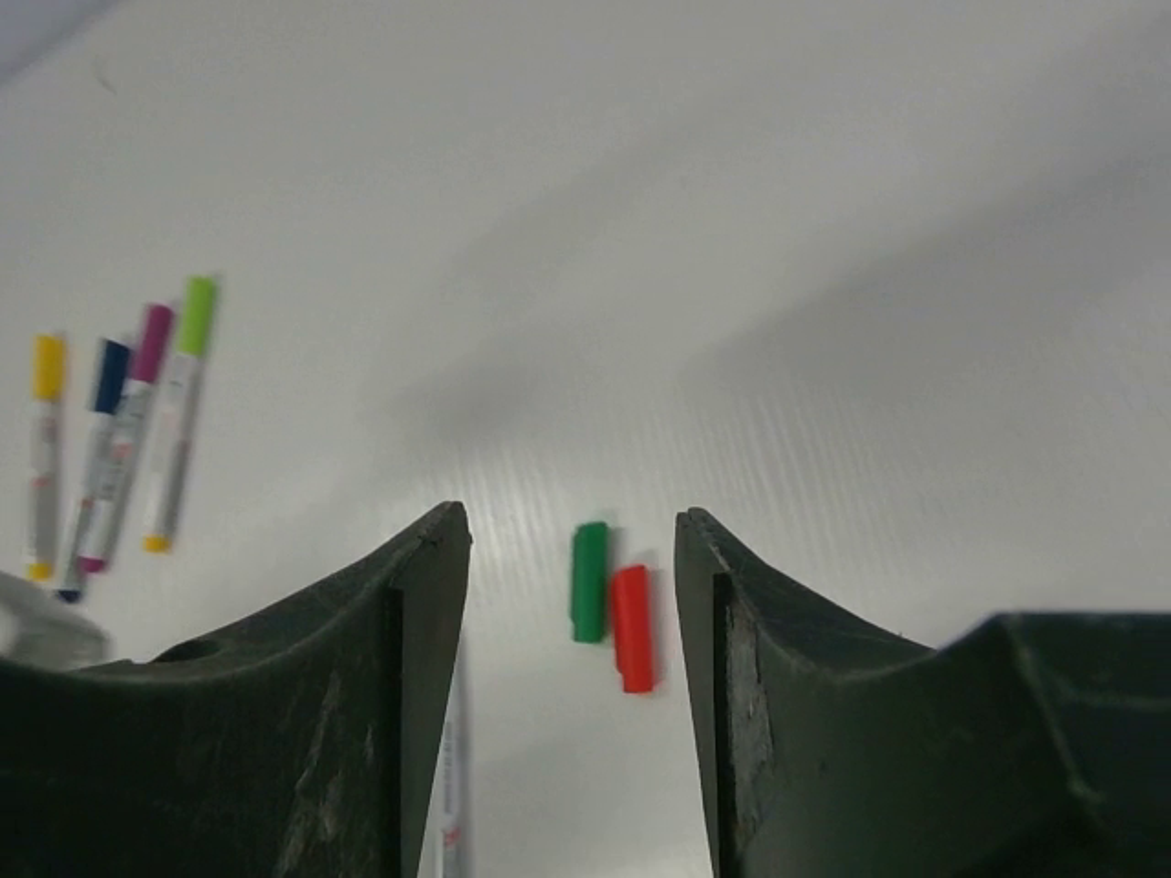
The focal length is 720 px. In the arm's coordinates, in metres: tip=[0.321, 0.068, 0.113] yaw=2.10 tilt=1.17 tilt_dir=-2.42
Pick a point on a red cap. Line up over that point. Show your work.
Red cap: pixel (632, 584)
Where the gripper would land: (715, 554)
Gap right in the image ≈ -0.027 m
Gap up in the image ≈ -0.010 m
Image right, in the arm's axes = (cos(yaw), sin(yaw)) = (cos(2.10), sin(2.10)) = (-0.505, 0.863)
Image up, in the arm's axes = (-sin(yaw), cos(yaw)) = (-0.863, -0.505)
Move = gap right × image right + gap up × image up = -0.027 × (-0.505, 0.863) + (-0.010) × (-0.863, -0.505) = (0.022, -0.018) m
New position = tip + move = (0.321, 0.068) + (0.022, -0.018) = (0.343, 0.050) m
Distance to move = √(0.022² + (-0.018)²) = 0.028 m
Lined up before the move (within 0.02 m)? 0.028 ≥ 0.02, so no
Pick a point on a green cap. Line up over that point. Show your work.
Green cap: pixel (202, 288)
Where the gripper would land: (715, 554)
Gap right in the image ≈ -0.264 m
Gap up in the image ≈ 0.143 m
Image right, in the arm's axes = (cos(yaw), sin(yaw)) = (cos(2.10), sin(2.10)) = (-0.505, 0.863)
Image up, in the arm's axes = (-sin(yaw), cos(yaw)) = (-0.863, -0.505)
Move = gap right × image right + gap up × image up = -0.264 × (-0.505, 0.863) + 0.143 × (-0.863, -0.505) = (0.010, -0.300) m
New position = tip + move = (0.321, 0.068) + (0.010, -0.300) = (0.331, -0.232) m
Distance to move = √(0.010² + (-0.300)²) = 0.300 m
Lined up before the move (within 0.02 m)? 0.300 ≥ 0.02, so no
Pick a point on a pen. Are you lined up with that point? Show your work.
Pen: pixel (116, 474)
Where the gripper would land: (715, 554)
Gap right in the image ≈ -0.306 m
Gap up in the image ≈ 0.047 m
Image right, in the arm's axes = (cos(yaw), sin(yaw)) = (cos(2.10), sin(2.10)) = (-0.505, 0.863)
Image up, in the arm's axes = (-sin(yaw), cos(yaw)) = (-0.863, -0.505)
Move = gap right × image right + gap up × image up = -0.306 × (-0.505, 0.863) + 0.047 × (-0.863, -0.505) = (0.114, -0.288) m
New position = tip + move = (0.321, 0.068) + (0.114, -0.288) = (0.435, -0.220) m
Distance to move = √(0.114² + (-0.288)²) = 0.310 m
Lined up (within 0.02 m)? 0.310 ≥ 0.02, so no
